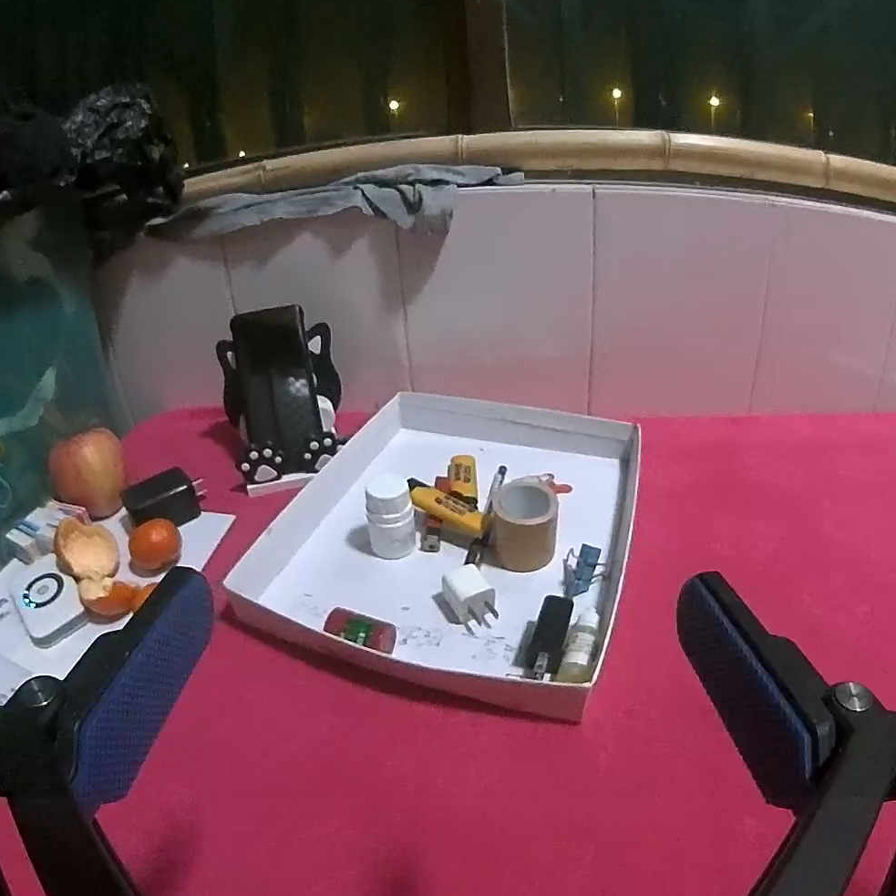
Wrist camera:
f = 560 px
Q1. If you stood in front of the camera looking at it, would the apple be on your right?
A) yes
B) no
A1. A

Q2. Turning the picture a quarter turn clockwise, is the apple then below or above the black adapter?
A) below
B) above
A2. B

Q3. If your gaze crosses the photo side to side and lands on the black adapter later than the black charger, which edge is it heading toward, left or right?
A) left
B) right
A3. B

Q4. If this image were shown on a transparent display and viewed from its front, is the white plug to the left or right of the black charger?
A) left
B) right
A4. B

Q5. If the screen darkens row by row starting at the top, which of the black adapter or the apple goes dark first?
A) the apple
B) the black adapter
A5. A

